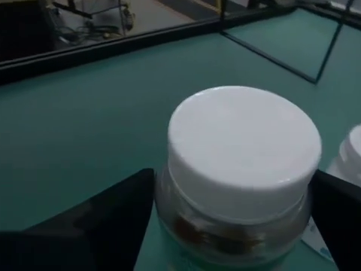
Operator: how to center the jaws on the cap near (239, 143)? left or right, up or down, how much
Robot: right 0.0 centimetres / up 2.7 centimetres
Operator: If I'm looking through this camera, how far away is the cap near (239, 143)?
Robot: 7.7 centimetres
